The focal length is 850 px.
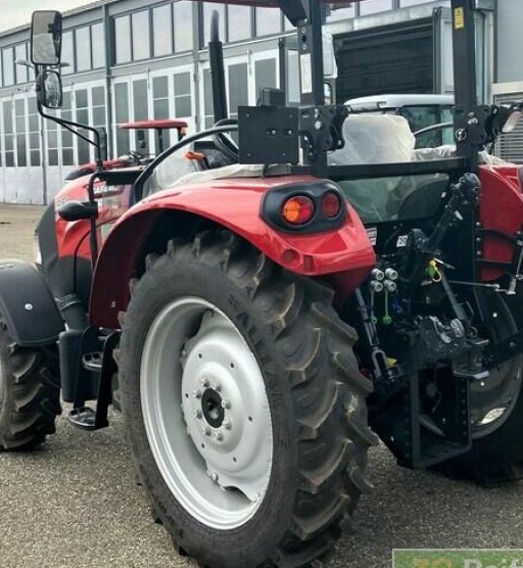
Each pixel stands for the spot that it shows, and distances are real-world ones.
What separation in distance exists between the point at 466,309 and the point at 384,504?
86cm

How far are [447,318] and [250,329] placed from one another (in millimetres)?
995

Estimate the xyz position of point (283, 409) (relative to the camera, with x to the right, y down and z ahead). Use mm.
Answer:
(66, 373, 2566)

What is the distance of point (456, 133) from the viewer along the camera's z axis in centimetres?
326

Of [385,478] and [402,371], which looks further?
[385,478]

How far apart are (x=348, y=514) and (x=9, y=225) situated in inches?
745

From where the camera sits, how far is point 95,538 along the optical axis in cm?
325

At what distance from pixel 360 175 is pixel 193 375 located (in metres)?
0.92

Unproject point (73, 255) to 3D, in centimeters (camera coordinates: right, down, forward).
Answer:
(-93, -14, 421)

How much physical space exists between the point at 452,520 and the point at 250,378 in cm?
113

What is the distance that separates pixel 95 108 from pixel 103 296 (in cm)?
2370

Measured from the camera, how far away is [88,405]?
4.96m

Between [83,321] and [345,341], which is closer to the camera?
[345,341]

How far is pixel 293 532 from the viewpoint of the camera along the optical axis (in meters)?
2.61

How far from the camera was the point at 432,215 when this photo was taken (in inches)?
127

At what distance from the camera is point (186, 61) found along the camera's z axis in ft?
71.9

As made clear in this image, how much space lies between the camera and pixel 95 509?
351 centimetres

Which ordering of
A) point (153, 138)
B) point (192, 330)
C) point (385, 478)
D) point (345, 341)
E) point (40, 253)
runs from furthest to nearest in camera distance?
1. point (153, 138)
2. point (40, 253)
3. point (385, 478)
4. point (192, 330)
5. point (345, 341)

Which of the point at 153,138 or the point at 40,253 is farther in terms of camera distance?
the point at 153,138

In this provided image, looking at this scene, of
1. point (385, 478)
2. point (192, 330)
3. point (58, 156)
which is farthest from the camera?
point (58, 156)

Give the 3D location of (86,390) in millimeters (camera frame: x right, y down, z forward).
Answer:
(-788, 478, 3887)

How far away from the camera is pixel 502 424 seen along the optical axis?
3.53m

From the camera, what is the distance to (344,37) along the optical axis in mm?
13981
